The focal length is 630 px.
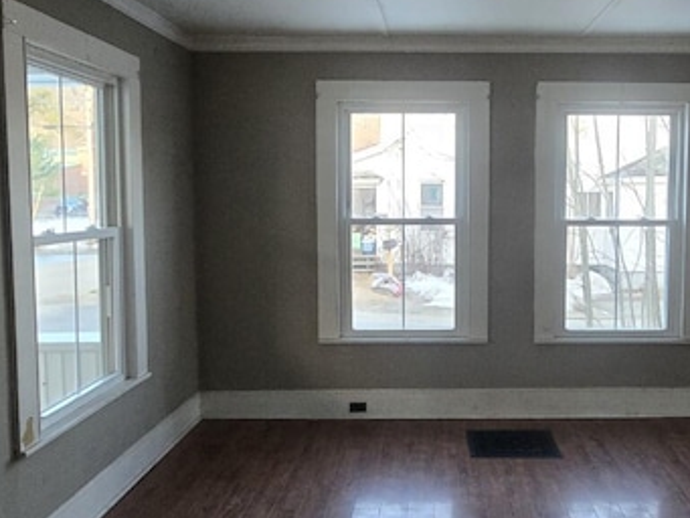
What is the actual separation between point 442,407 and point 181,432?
5.41 ft

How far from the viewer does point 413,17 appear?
3.44m

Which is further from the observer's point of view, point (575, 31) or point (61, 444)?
point (575, 31)

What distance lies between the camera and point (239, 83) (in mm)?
4145

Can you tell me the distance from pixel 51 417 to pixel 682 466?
123 inches

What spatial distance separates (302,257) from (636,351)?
90.6 inches

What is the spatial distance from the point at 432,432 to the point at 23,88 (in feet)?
9.39

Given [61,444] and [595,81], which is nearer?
[61,444]

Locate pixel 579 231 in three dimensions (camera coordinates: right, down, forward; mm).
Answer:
(1572, -182, 4014)

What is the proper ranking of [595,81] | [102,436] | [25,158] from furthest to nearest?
1. [595,81]
2. [102,436]
3. [25,158]

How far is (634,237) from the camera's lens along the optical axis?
3980 millimetres

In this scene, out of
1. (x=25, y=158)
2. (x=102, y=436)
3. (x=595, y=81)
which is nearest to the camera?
(x=25, y=158)

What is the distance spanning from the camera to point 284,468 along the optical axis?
3.60 m

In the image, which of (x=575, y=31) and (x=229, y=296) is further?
(x=229, y=296)

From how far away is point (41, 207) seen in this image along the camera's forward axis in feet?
9.29

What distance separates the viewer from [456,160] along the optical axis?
4080 mm

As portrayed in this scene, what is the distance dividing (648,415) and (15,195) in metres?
3.80

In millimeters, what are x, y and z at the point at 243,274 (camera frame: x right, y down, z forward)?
(-634, 91, 4278)

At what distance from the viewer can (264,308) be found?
4282 mm

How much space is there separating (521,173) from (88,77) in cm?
252

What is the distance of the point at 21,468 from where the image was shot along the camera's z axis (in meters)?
2.61

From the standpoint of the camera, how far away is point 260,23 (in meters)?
3.71

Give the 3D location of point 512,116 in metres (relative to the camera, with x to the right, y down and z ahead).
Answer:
(1.11, -0.93, 3.96)
